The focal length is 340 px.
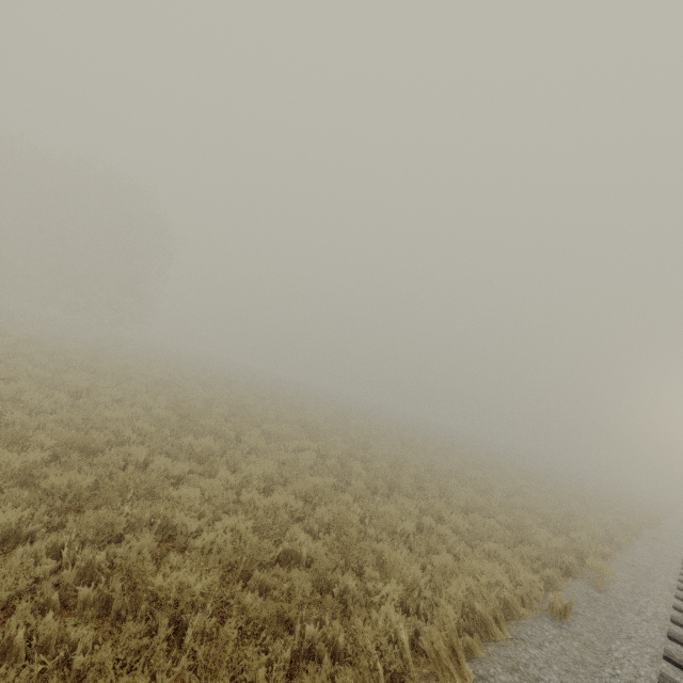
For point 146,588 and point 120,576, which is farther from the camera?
point 120,576

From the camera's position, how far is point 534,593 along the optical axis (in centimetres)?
659

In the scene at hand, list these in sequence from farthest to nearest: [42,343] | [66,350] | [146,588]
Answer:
[42,343], [66,350], [146,588]

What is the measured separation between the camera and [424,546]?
7.33 m

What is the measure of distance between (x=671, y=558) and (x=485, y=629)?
491 inches

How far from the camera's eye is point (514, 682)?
394 centimetres

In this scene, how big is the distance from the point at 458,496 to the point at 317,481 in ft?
19.4

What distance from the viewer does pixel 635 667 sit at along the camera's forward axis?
475 cm

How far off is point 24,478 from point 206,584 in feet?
13.5

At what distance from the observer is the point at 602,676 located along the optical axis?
176 inches

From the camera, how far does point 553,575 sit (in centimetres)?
753

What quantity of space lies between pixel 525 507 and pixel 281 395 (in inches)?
734

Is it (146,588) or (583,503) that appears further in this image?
(583,503)

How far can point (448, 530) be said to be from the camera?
8250 millimetres

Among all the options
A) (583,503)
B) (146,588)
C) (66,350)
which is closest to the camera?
(146,588)

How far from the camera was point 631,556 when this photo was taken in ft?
36.7

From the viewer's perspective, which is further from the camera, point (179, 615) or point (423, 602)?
point (423, 602)
